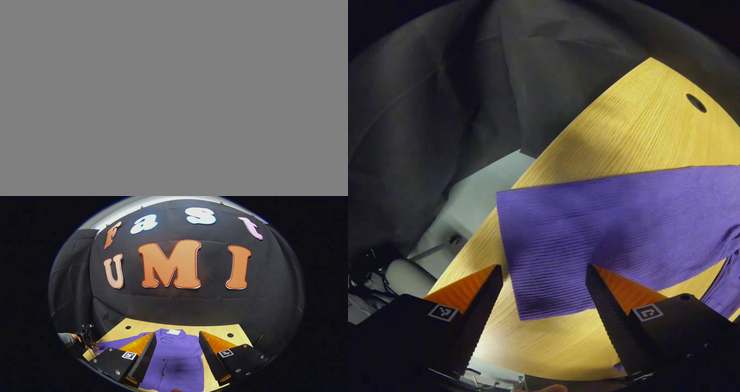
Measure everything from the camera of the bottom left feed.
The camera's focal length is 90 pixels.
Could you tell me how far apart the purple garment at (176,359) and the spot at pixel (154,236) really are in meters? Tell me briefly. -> Around 0.763 m, point to point.
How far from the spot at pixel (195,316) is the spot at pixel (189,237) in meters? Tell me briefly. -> Close to 0.567 m.
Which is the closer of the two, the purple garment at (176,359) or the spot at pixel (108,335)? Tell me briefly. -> Going with the purple garment at (176,359).
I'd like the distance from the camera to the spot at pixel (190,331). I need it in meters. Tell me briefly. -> It's about 0.607 m away.
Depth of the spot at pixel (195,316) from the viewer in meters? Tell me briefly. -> I'd say 0.599 m.
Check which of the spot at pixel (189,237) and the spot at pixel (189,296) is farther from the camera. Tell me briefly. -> I'd go with the spot at pixel (189,296).
